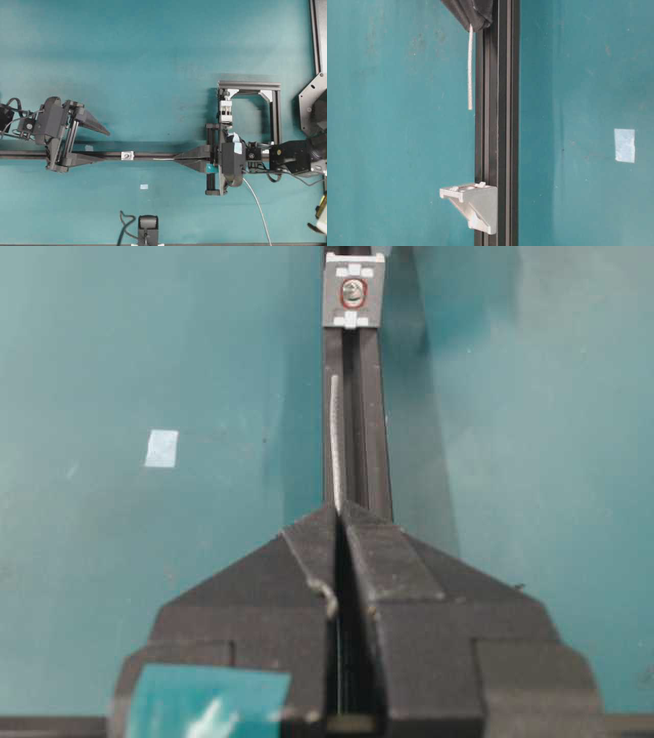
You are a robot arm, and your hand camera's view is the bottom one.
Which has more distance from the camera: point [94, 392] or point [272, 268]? Point [272, 268] is deeper.
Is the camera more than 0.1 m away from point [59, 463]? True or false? True.
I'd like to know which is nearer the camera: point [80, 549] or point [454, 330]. That's point [80, 549].
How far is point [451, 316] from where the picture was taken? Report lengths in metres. Roughly 0.296 m from the viewpoint.
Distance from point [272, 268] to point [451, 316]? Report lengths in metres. I get 0.088 m.
